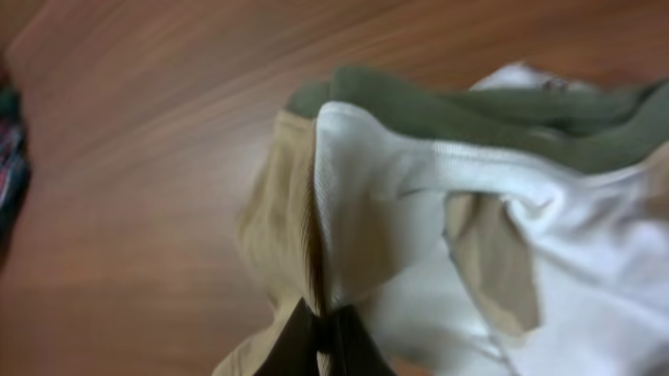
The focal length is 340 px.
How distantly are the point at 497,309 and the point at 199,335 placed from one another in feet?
0.772

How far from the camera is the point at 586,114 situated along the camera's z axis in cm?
14.6

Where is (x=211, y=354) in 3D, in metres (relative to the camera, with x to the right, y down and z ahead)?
(-0.098, 0.137, 0.275)

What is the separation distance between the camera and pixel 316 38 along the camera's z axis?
8.83 inches

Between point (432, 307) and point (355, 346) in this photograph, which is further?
point (432, 307)

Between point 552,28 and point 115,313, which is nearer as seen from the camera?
point 552,28

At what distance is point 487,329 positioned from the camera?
166 mm

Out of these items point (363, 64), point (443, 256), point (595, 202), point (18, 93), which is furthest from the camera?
point (18, 93)

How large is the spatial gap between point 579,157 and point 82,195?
476mm

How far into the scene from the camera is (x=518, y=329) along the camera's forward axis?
0.159 m

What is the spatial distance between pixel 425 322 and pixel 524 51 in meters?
0.145

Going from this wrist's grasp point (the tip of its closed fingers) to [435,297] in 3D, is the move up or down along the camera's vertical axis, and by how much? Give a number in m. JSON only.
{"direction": "down", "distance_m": 0.023}

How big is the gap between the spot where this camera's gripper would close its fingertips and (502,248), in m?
0.106

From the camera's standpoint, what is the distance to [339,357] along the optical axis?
0.207ft

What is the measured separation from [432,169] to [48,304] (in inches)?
20.95

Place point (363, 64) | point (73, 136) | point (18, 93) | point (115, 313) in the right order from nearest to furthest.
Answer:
point (363, 64)
point (115, 313)
point (73, 136)
point (18, 93)

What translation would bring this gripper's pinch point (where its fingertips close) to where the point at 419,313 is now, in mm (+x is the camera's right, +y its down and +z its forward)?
(48, 33, 86)

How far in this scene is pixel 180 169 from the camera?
11.76 inches

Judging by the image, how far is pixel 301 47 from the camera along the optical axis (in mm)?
230

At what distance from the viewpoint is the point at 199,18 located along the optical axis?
28.7 cm

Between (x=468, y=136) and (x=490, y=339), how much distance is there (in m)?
0.100

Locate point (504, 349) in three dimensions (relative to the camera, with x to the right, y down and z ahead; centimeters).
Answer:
(8.4, 7.8, 16.2)

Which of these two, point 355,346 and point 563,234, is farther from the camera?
point 563,234

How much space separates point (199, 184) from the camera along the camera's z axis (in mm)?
286

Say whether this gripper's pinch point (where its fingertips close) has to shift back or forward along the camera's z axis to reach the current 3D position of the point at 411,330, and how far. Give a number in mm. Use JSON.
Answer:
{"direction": "forward", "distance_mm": 88}

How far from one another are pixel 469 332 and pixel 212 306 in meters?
0.198

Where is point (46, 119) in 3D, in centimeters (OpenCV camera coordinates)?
(-38.7, -9.2, 45.6)
